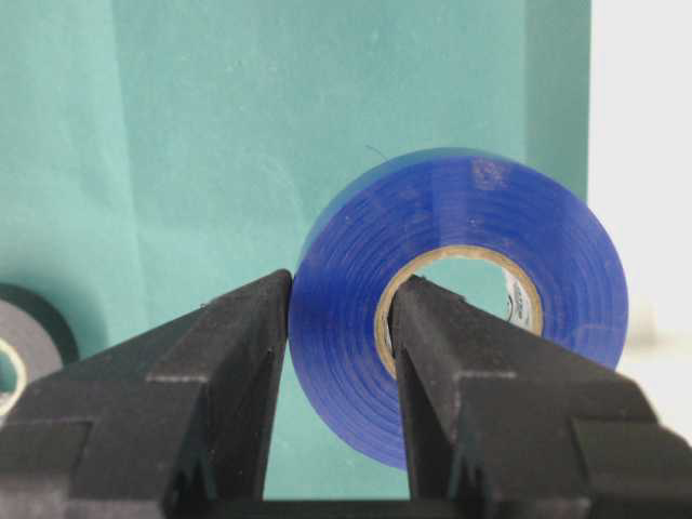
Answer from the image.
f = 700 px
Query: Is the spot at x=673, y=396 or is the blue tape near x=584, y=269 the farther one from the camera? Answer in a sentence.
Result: Of the two, the spot at x=673, y=396 and the blue tape near x=584, y=269, the farther is the spot at x=673, y=396.
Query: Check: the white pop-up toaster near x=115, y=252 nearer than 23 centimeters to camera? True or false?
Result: No white pop-up toaster in view, so I can't say.
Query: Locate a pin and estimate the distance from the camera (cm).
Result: I don't see a pin.
